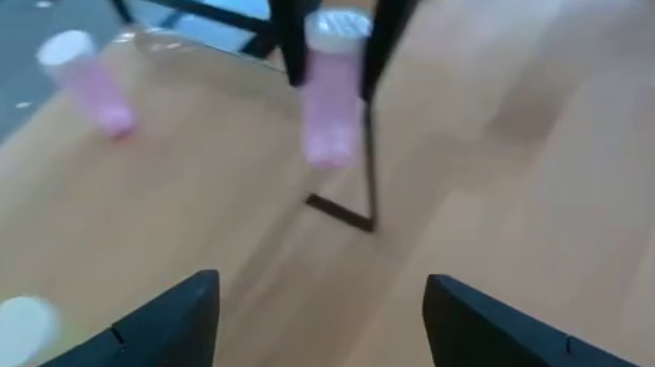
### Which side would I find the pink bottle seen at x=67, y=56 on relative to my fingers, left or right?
left

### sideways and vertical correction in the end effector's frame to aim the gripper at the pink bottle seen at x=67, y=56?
119 mm left / 48 mm up

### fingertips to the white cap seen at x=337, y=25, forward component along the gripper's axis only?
83 mm

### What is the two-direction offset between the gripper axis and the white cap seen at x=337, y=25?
10 mm right / 60 mm up

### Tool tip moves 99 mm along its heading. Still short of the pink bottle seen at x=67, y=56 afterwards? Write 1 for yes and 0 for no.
1

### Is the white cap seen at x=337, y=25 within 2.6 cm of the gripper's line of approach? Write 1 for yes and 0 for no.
0

